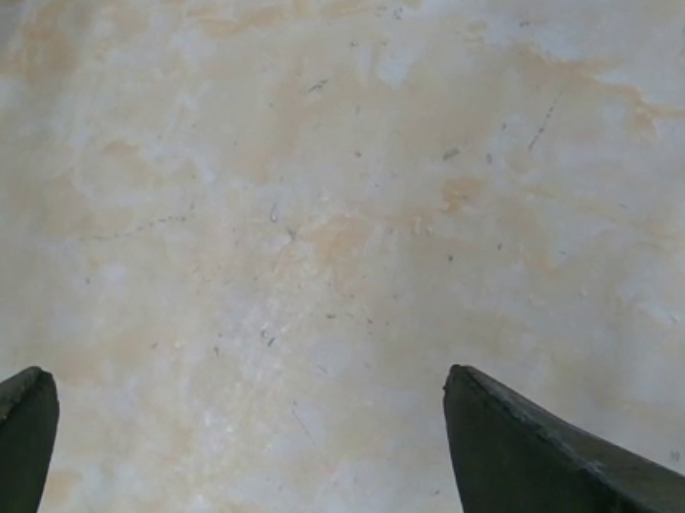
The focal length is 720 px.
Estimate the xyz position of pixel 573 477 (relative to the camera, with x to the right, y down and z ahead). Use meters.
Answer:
(0.029, 0.028, 0.093)

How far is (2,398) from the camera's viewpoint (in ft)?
0.372

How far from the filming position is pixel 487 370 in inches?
9.51

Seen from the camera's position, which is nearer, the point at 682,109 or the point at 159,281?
the point at 682,109

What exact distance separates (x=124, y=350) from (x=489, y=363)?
0.505 ft

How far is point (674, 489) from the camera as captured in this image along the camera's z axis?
0.089m

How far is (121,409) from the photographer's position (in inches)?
11.68

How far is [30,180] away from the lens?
335 mm

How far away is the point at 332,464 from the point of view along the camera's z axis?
258 millimetres

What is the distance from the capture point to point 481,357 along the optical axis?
24.3 centimetres

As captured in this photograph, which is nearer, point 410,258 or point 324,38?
point 410,258

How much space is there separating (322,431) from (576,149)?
130 millimetres

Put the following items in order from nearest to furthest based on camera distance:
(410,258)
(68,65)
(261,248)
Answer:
(410,258), (261,248), (68,65)

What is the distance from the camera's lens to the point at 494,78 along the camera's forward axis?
0.832ft

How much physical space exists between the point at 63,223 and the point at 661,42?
25.1 cm

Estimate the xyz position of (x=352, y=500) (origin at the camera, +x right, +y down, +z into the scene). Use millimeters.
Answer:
(3, 87, 253)

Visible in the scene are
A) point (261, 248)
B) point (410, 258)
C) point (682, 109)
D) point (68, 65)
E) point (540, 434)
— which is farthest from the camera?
point (68, 65)

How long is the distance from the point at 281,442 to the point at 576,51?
17.1 centimetres

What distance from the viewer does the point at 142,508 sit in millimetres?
286

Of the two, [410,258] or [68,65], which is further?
[68,65]

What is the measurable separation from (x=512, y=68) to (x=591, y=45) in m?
0.025

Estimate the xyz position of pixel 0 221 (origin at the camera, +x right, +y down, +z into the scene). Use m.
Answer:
(-0.170, -0.017, 0.339)

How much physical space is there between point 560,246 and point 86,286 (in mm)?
200
